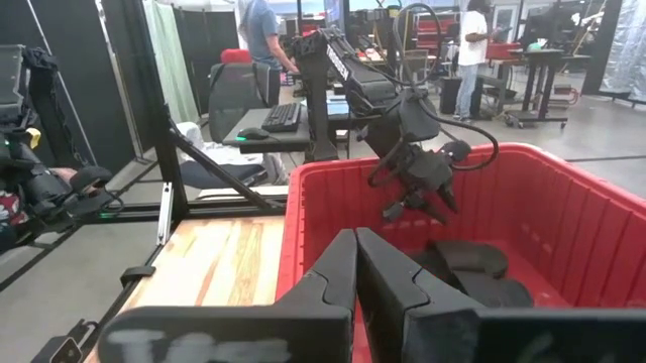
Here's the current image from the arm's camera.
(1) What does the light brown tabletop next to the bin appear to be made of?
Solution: Wood
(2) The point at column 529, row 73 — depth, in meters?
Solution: The camera is 4.44 m from the point at column 529, row 73.
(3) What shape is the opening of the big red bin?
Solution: It looks roughly rectangular with rounded corners.
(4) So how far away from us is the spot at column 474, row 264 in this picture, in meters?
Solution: Depth: 0.53 m.
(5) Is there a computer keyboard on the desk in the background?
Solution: Yes, there is.
